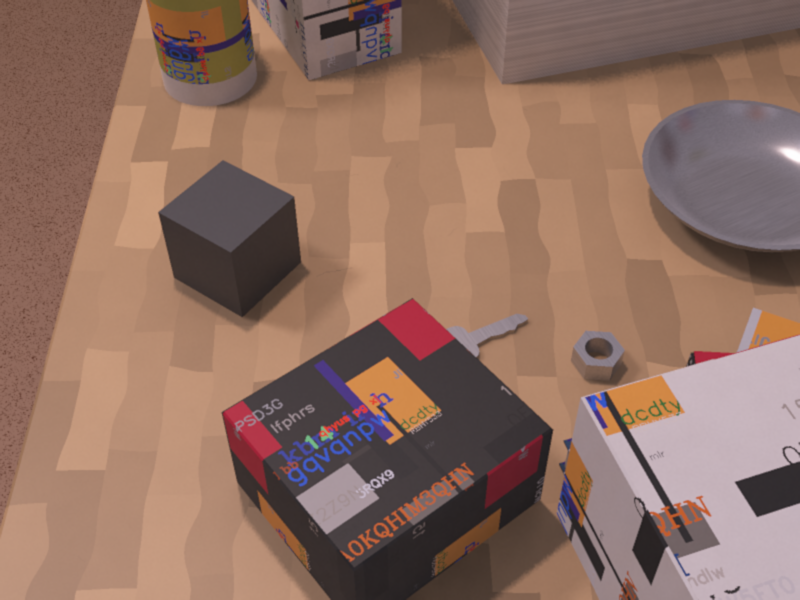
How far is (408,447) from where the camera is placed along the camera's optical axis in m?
0.379

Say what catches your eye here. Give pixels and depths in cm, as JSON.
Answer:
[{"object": "cube", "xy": [231, 237], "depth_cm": 46.0}, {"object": "nut", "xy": [601, 346], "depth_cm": 46.8}]

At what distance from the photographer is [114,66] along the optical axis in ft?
5.903

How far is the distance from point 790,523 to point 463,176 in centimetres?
30.9

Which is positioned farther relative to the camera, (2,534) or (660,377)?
(2,534)

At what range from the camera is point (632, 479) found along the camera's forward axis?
0.926 feet

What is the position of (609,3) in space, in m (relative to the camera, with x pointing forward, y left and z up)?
(0.580, -0.115, 0.162)

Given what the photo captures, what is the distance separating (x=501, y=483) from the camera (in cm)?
38.4

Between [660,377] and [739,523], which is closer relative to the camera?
[739,523]

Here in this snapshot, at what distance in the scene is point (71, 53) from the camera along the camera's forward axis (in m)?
1.824

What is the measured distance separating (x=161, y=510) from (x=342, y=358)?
0.313ft

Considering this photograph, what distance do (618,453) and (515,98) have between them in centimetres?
34.1

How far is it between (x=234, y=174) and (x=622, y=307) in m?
0.189

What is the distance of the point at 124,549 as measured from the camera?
0.408 meters

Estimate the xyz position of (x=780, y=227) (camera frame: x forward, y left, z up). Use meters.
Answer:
(0.517, -0.186, 0.035)

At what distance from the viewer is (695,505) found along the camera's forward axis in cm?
27.7

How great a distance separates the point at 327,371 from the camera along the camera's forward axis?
0.402 metres

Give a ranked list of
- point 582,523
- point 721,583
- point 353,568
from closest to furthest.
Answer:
point 721,583, point 582,523, point 353,568
